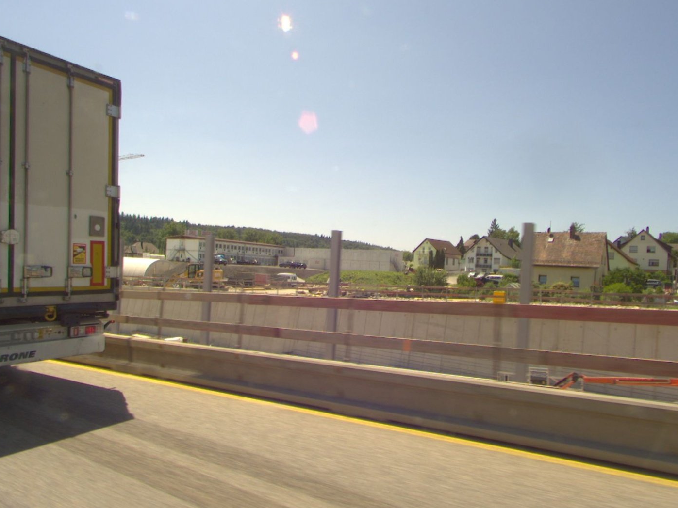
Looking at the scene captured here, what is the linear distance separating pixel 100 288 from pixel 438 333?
29.8 metres

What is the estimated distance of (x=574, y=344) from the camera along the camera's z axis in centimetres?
2884

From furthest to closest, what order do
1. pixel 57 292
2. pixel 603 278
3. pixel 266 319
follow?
1. pixel 603 278
2. pixel 266 319
3. pixel 57 292

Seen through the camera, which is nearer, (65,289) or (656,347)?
(65,289)

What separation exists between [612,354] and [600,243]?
122 feet

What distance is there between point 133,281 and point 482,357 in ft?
94.6

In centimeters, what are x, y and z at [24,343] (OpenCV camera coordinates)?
(-344, 94, 515)

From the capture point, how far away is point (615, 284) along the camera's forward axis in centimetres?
4932

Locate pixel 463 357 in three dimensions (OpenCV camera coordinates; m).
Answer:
(8.38, 6.75, 32.10)

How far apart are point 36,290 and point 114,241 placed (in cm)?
108

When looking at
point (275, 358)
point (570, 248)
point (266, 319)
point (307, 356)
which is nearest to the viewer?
point (275, 358)

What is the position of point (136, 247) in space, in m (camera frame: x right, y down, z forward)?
(-2.62, -0.08, 6.14)

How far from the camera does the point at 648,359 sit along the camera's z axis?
26.8 meters

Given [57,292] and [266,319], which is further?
[266,319]

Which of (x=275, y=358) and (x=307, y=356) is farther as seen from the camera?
(x=307, y=356)

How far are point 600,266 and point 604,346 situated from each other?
3351cm

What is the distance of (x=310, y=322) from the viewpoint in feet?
129

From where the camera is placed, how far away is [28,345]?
518 cm

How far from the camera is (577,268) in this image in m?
58.9

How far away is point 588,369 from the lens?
28.1m

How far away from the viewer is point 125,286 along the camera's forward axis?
19.8ft

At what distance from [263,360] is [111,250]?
2929 centimetres

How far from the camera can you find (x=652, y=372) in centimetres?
2647
